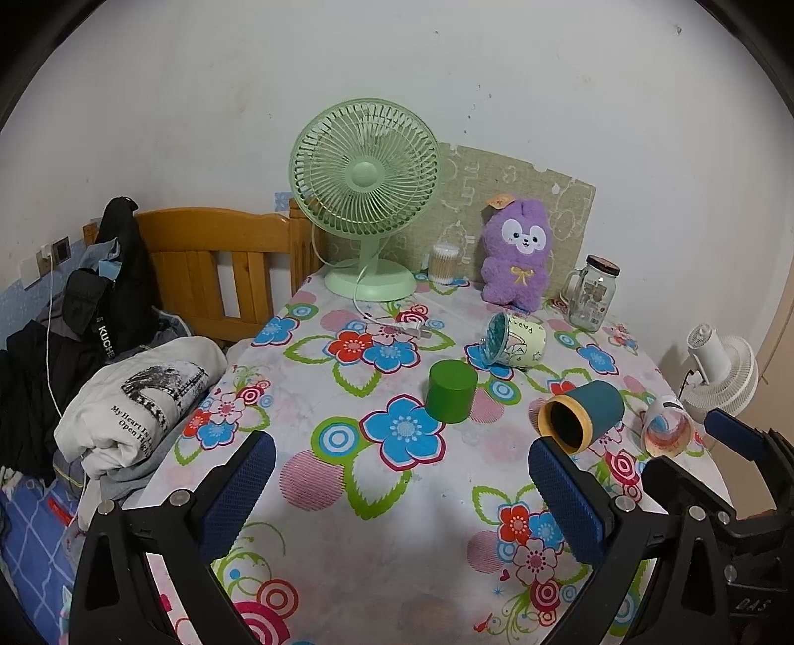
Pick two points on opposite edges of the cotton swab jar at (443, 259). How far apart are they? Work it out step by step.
Actual size ≈ 8.7 cm
Opposite edges: (439, 283), (447, 242)
Size in pixels = √((447 - 439)² + (283 - 242)²) = 42 px
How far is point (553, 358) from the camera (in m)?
0.43
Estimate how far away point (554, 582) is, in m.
0.17
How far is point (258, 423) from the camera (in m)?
0.28
